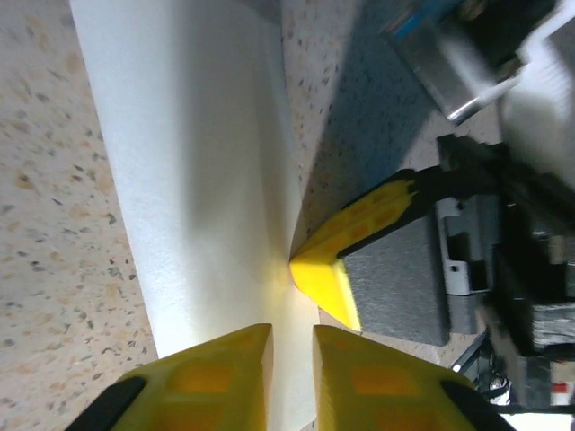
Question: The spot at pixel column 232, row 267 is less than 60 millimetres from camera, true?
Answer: nope

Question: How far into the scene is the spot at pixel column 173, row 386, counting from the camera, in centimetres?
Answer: The depth is 6.4 centimetres.

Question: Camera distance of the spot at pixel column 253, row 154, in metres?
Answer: Approximately 0.144 metres.

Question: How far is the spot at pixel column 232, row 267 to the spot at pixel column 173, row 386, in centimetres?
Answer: Roughly 8.1 centimetres.

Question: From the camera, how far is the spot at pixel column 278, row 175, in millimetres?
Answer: Looks like 153 millimetres.

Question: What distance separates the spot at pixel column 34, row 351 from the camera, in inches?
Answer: Around 4.1 inches.

